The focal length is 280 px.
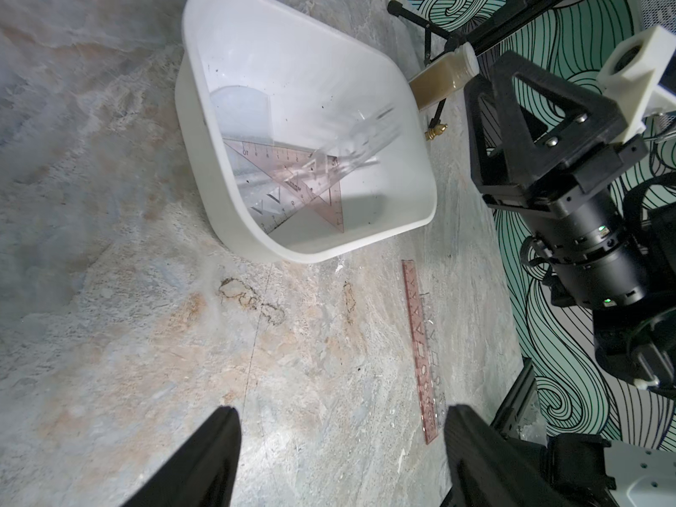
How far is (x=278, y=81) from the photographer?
0.26 meters

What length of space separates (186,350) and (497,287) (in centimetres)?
60.6

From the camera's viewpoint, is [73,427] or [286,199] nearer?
[73,427]

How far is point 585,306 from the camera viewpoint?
24.0 cm

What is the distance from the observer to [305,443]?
225mm

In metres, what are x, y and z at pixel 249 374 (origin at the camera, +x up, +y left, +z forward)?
(-0.081, 0.063, 0.203)

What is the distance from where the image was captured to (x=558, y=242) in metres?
0.23

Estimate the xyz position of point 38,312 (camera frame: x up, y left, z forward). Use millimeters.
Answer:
(-26, 143, 138)

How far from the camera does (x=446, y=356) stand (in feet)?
1.32

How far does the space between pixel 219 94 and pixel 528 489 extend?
0.27 metres

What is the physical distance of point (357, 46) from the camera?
0.25m

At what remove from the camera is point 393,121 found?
0.32 m

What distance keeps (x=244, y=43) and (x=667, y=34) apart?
0.30 meters

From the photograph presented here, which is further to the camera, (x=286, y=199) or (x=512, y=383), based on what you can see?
(x=512, y=383)

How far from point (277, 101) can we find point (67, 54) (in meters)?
0.14

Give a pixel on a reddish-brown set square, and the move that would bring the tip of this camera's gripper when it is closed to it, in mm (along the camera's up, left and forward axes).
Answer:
(316,188), offset (110, 23, 181)

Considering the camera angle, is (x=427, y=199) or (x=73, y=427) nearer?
(x=73, y=427)

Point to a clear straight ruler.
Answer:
[360,136]

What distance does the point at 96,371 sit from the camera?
0.485ft
